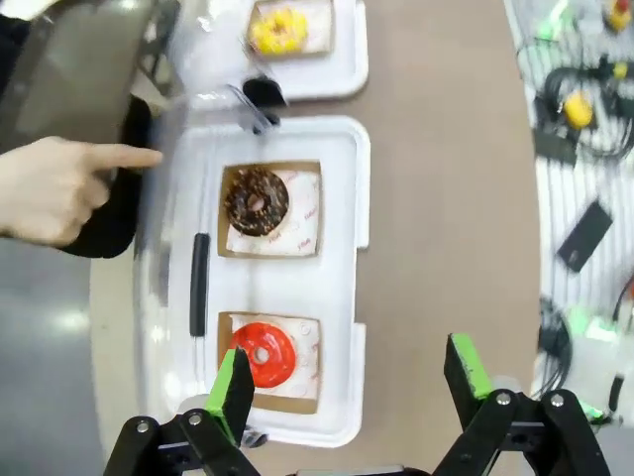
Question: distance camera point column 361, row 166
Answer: 46.0 centimetres.

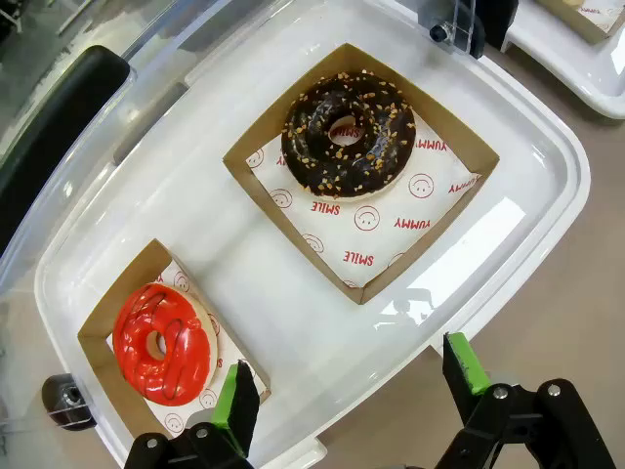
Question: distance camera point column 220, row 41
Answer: 27.2 centimetres.

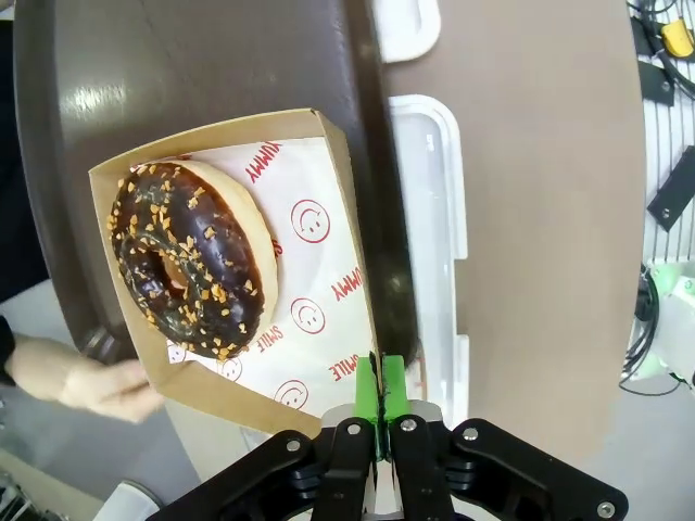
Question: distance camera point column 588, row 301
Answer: 43.8 centimetres.

